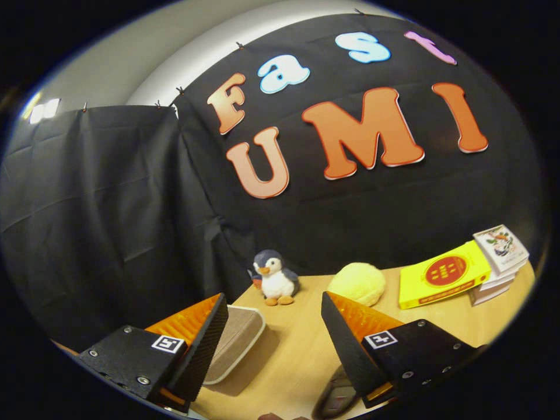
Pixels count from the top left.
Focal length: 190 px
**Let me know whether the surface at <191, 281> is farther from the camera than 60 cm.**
yes

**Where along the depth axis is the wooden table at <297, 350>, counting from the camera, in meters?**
It's 0.353 m away.

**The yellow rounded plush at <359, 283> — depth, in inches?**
Estimated at 17.4 in.

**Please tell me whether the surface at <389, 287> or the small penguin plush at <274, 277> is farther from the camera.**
The more distant is the small penguin plush at <274, 277>.

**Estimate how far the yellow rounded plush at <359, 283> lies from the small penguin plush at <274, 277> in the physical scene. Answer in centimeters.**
approx 29.4 cm

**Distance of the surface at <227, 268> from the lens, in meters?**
1.061 m.

